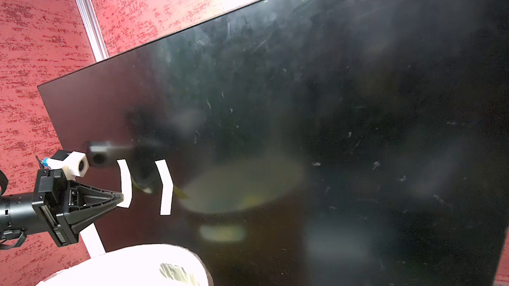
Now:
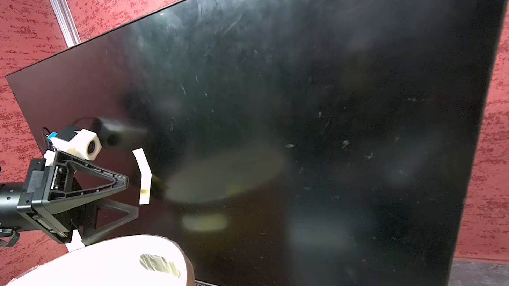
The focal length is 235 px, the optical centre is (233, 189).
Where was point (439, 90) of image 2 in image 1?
[481, 115]
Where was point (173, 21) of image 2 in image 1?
[201, 38]
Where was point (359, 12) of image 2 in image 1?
[396, 33]
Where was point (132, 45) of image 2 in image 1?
[160, 61]
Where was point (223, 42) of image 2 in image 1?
[251, 60]
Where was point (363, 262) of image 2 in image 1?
[390, 285]
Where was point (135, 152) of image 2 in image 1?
[158, 163]
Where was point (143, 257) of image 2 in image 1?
[162, 266]
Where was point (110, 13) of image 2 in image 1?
[135, 22]
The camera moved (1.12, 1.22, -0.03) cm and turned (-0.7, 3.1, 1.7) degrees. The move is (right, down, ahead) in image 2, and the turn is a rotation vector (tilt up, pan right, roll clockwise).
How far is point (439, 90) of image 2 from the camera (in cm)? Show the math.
In image 1: (481, 115)
Lens distortion: small, but non-square pixels can throw off triangulation
Estimated depth ≈ 17.2 cm
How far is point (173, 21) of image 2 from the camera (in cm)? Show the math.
In image 1: (201, 38)
Lens distortion: small, but non-square pixels can throw off triangulation
Estimated depth ≈ 23.8 cm
